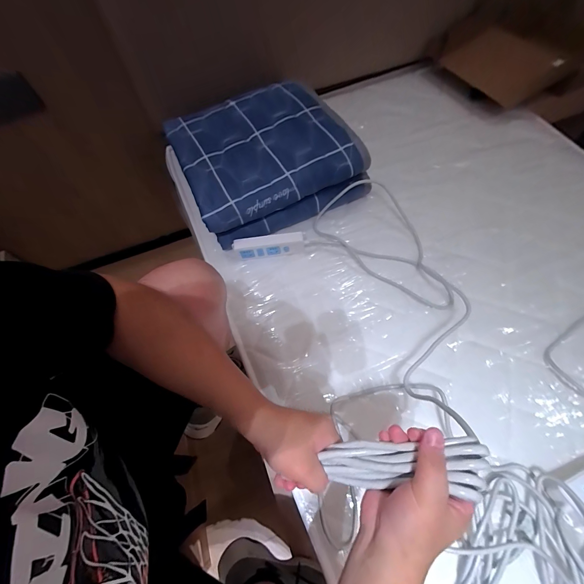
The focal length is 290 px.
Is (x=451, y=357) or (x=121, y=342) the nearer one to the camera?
(x=121, y=342)

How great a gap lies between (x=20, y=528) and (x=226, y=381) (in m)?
0.170

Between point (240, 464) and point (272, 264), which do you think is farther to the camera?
point (240, 464)

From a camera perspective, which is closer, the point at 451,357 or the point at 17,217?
the point at 451,357

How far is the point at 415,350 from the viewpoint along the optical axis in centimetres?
59.4

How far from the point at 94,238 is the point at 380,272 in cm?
125.7

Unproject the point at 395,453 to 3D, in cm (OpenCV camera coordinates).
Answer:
(10.1, 15.9, 28.2)

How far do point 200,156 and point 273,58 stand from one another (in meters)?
0.271

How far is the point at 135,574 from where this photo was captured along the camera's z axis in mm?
257

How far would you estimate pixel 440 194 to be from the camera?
0.780 metres

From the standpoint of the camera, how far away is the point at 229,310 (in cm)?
67.2

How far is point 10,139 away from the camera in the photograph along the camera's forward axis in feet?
2.659

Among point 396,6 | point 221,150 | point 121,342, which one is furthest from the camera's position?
point 396,6

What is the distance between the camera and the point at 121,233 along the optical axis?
1314 mm

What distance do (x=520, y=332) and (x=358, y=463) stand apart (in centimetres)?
52.3

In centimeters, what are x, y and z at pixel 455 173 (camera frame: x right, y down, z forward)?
(45.8, -33.4, 80.4)

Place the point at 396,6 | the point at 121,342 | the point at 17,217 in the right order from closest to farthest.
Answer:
the point at 121,342 → the point at 396,6 → the point at 17,217

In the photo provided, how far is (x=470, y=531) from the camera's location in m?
0.445

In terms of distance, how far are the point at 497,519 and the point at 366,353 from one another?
0.334m

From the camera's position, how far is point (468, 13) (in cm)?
86.8

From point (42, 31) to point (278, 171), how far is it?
1.567 ft

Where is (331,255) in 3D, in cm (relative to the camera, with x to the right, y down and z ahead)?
(9.7, -9.0, 70.9)

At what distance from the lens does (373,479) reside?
11.23 inches
